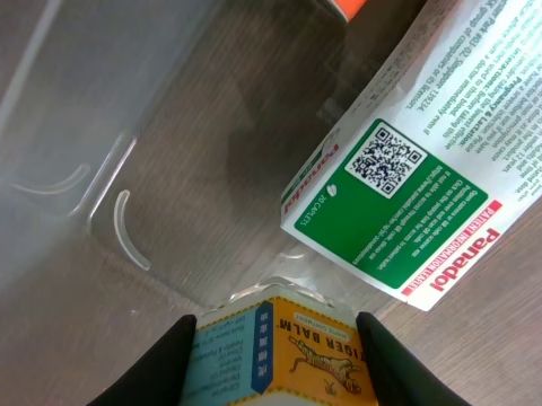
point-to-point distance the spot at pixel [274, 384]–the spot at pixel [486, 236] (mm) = 64
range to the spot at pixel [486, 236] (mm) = 90
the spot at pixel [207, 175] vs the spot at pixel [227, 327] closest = spot at pixel [227, 327]
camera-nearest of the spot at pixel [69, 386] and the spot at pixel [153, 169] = spot at pixel [153, 169]
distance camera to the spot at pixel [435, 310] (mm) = 143
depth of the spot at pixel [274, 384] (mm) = 63
